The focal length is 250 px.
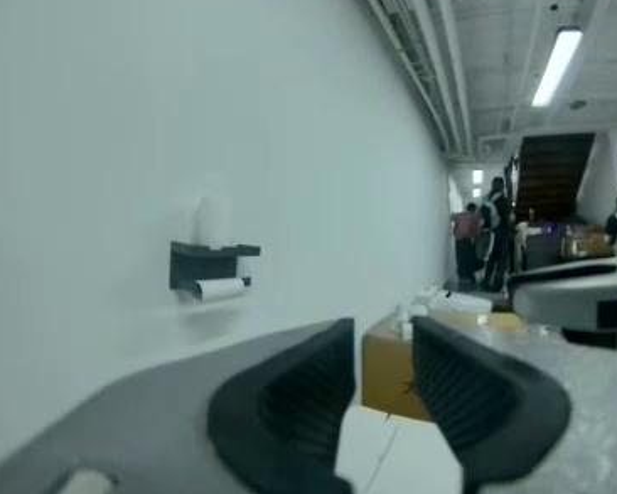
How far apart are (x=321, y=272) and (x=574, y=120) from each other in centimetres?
412.5

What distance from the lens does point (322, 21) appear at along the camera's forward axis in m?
0.824

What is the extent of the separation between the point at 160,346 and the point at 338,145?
901 mm

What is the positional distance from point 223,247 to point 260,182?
0.253 meters

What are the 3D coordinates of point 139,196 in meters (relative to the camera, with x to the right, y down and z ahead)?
(-0.320, -0.081, 0.451)

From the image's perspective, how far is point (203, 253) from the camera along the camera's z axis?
482 mm

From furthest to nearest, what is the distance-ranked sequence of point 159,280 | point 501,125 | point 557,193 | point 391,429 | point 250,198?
point 557,193 > point 501,125 > point 391,429 > point 250,198 > point 159,280

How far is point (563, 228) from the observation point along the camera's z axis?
2544 mm

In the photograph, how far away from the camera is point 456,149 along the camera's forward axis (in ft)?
11.019

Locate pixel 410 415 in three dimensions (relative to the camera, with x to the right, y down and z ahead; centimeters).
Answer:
(43.5, 82.8, 108.3)

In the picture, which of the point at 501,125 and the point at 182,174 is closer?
the point at 182,174

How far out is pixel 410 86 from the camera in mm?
2008

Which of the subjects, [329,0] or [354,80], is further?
[354,80]

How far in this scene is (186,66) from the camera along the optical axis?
1.533 feet

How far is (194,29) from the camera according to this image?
455mm

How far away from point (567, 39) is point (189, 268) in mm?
2470

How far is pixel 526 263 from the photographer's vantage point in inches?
109.60
